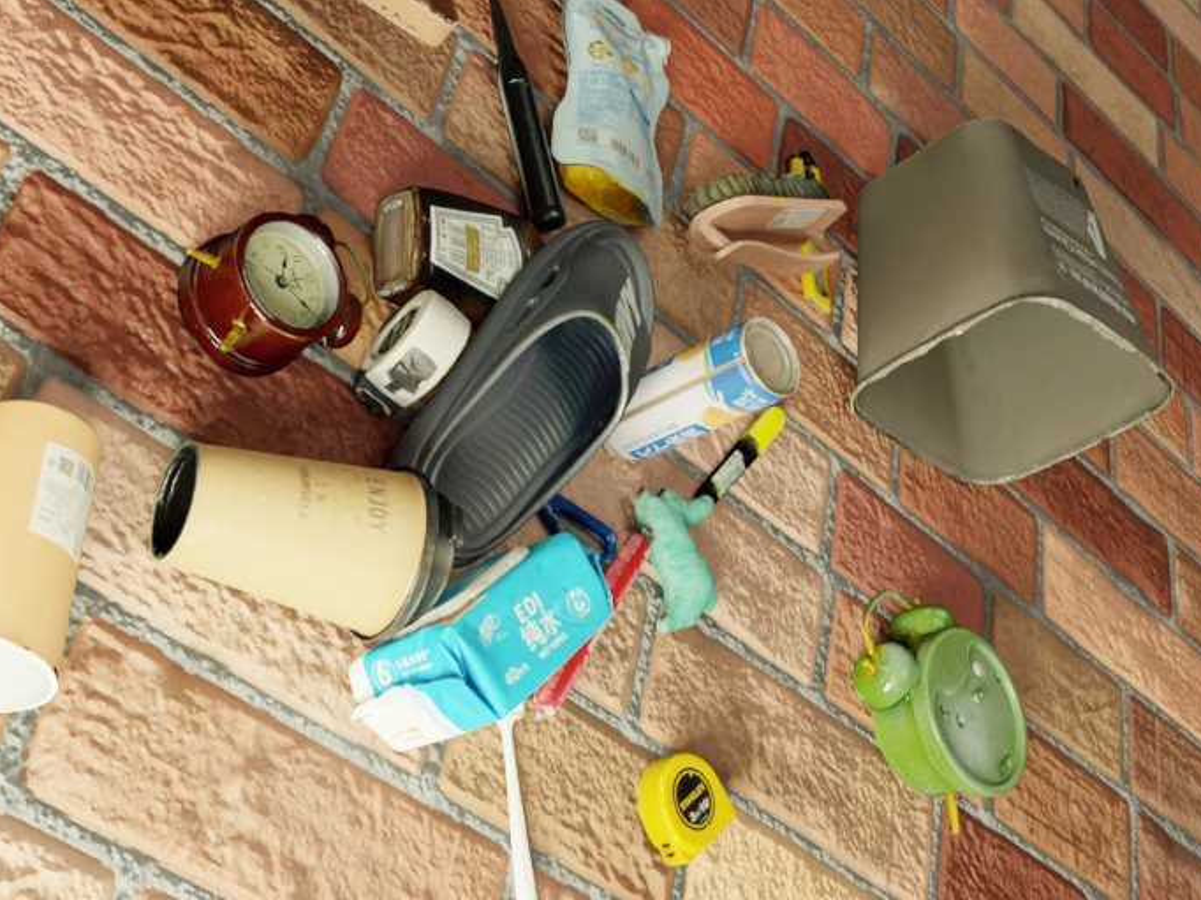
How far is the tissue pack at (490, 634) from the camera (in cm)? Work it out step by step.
Edge pixels: (364, 726), (604, 574)
True size parallel to the image plane ≈ 15.1 cm
Size in pixels = √((604 - 364)² + (726 - 574)²) = 284 px
Focal length ≈ 1620 px
Distance = focal length · true size / size in pixels = 1620 · 15.1 / 284 = 86.1 cm
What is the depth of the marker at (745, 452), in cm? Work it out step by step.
Edge pixels: (782, 408), (707, 498)
True size parallel to the image plane ≈ 8.2 cm
Size in pixels = √((782 - 707)² + (498 - 408)²) = 117 px
Distance = focal length · true size / size in pixels = 1620 · 8.2 / 117 = 113.5 cm
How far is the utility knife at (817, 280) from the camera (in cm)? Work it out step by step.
Edge pixels: (801, 150), (821, 312)
True size parallel to the image plane ≈ 13.2 cm
Size in pixels = √((821 - 801)² + (312 - 150)²) = 163 px
Distance = focal length · true size / size in pixels = 1620 · 13.2 / 163 = 131.2 cm
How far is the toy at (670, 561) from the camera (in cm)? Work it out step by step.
Edge pixels: (669, 489), (673, 632)
True size parallel to the image plane ≈ 9.3 cm
Size in pixels = √((673 - 669)² + (632 - 489)²) = 143 px
Distance = focal length · true size / size in pixels = 1620 · 9.3 / 143 = 105.4 cm
